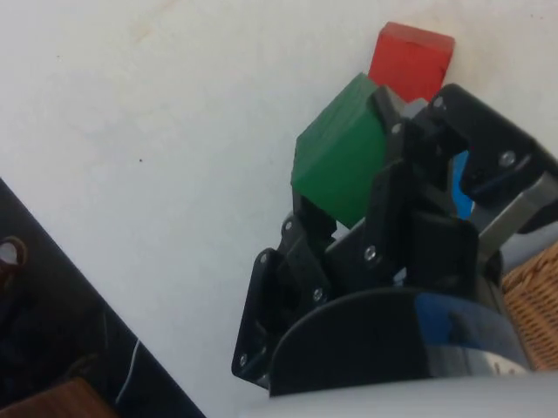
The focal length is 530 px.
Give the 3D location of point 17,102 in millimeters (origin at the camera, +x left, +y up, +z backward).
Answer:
(253, 112, -514)

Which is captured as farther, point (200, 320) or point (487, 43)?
point (200, 320)

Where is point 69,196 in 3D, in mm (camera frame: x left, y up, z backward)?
(218, 23, -550)

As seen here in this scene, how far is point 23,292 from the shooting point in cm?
150.1

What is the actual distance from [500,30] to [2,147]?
474mm

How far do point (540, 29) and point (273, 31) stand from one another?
188 mm

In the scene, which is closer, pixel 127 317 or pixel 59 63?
pixel 59 63

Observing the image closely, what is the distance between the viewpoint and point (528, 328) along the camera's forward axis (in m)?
0.449

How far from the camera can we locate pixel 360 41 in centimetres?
39.5

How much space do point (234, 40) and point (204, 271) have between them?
0.769 ft

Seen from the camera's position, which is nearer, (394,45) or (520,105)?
(394,45)

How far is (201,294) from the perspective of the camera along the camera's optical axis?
1.840 feet

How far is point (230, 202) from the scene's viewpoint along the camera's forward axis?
49.6 cm

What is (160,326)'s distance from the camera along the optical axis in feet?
1.971

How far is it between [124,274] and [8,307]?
45.82 inches

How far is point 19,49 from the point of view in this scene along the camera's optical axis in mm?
486

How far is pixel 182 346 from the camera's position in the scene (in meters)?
0.605

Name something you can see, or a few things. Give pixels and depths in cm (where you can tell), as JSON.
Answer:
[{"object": "red block", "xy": [411, 60], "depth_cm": 34.4}, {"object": "green block", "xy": [340, 161]}]
